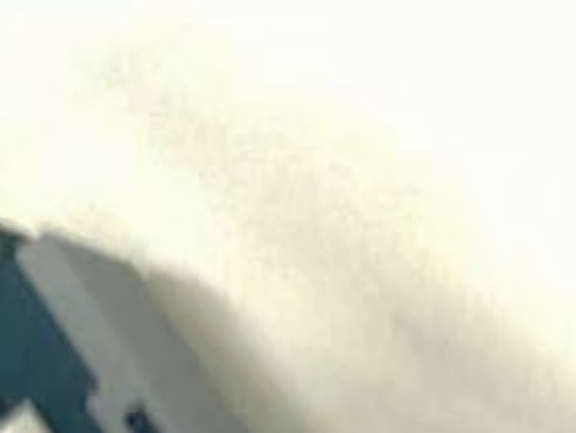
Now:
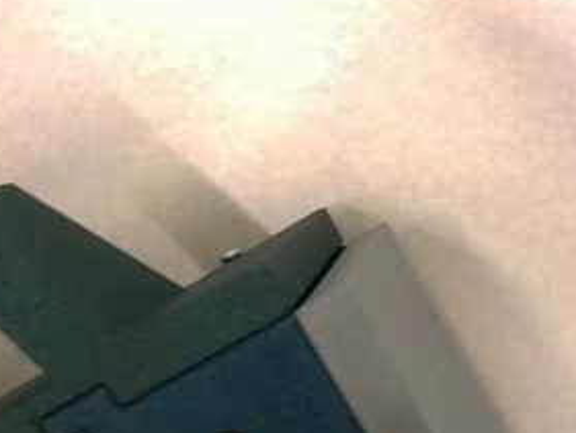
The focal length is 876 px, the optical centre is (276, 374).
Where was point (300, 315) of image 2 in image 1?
[19, 259]
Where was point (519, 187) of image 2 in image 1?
[237, 239]
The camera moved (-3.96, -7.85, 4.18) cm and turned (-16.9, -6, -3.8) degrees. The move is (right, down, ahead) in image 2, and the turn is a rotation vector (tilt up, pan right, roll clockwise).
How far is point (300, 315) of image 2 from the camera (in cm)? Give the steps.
In image 1: (19, 259)
Lens distortion: small
Without the rotation = (19, 259) rotated by (16.9, 6, 3.8) degrees = (116, -32)
Shift in y = -32 − 315 = -347 px
Pixels from centre = -32 − 374 = -406 px
Depth = (focal length × move down − pixels from centre × move ahead) ÷ shift = (876 × (-7.85) − (-406) × 4.18) ÷ (-347) = (-6876.6 − (-1697.08)) ÷ (-347) = -5179.52 ÷ (-347) = 14.9 cm
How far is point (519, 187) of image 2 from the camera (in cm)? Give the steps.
In image 1: (237, 239)
Lens distortion: small
Without the rotation = (237, 239) rotated by (16.9, 6, 3.8) degrees = (349, -47)
Shift in y = -47 − 187 = -234 px
Pixels from centre = -47 − 374 = -421 px
Depth = (focal length × move down − pixels from centre × move ahead) ÷ shift = (876 × (-7.85) − (-421) × 4.18) ÷ (-234) = (-6876.6 − (-1759.78)) ÷ (-234) = -5116.82 ÷ (-234) = 21.9 cm
